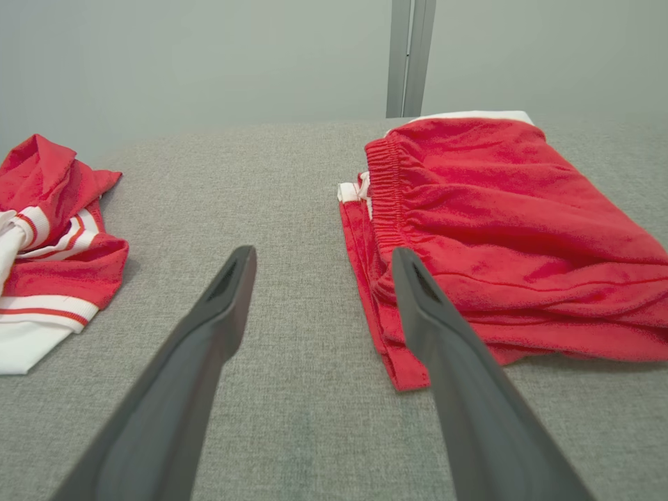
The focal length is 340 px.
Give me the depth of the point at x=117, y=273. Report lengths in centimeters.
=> That's 20.4 centimeters.
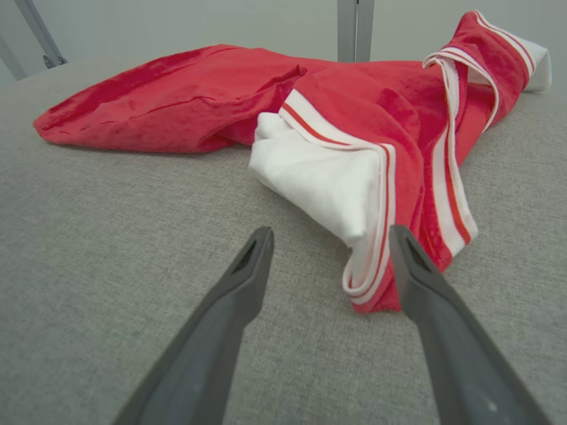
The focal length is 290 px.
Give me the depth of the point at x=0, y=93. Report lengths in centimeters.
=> That's 41.3 centimeters.
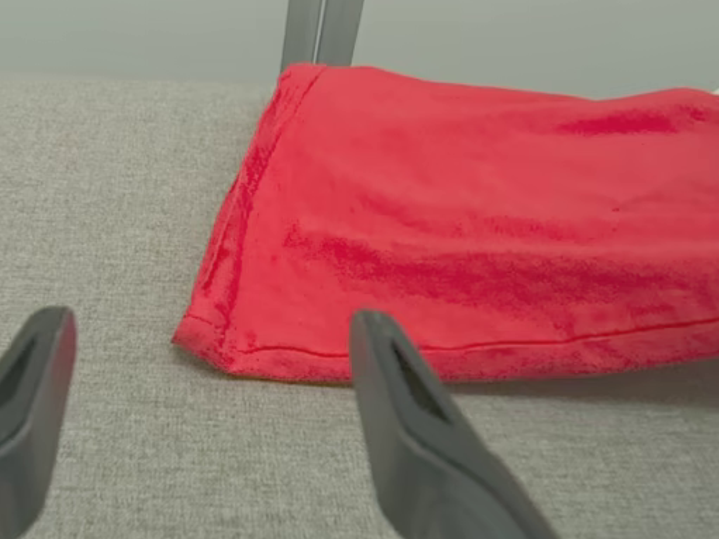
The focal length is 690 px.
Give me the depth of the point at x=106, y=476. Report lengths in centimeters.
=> That's 17.0 centimeters.
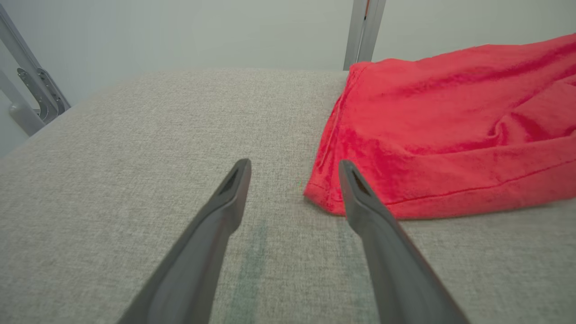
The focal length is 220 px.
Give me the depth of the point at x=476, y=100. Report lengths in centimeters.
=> That's 21.3 centimeters.
